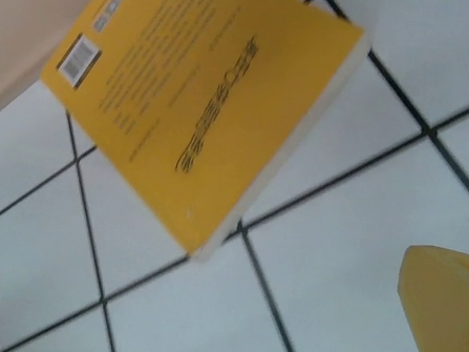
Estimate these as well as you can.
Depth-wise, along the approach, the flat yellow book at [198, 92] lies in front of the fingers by 15.5 cm.
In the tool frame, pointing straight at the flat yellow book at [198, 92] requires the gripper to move down.
